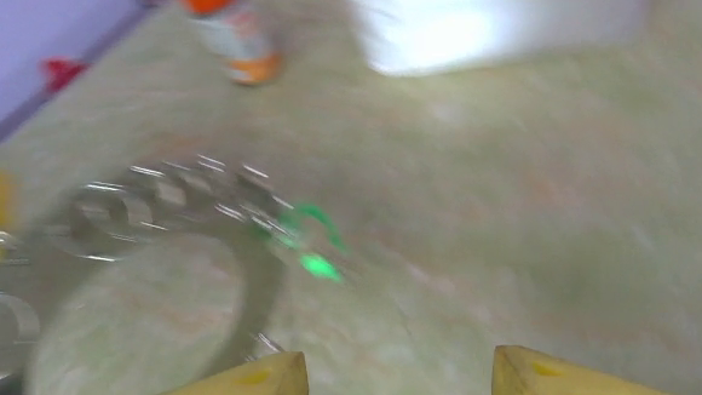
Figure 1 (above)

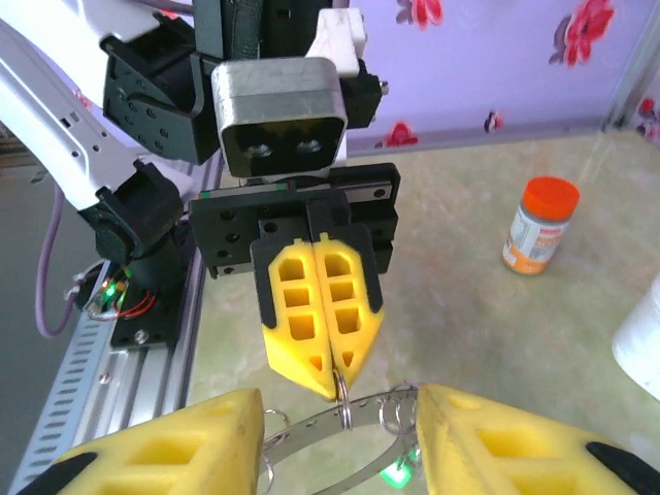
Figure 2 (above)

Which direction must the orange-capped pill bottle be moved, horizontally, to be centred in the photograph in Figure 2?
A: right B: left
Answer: B
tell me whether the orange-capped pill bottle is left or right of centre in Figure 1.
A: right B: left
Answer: B
